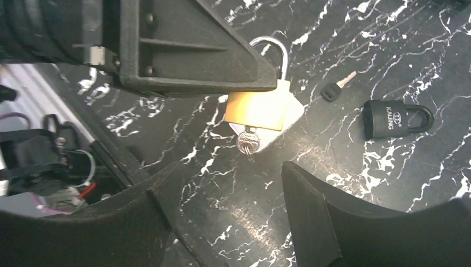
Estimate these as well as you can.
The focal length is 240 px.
Which side of the padlock near <385, 113> do I nudge, right or left, so it ends up closer to the middle of the image? Right.
Does the key near <331, 92> appear somewhere other than right of the photo's centre? No.
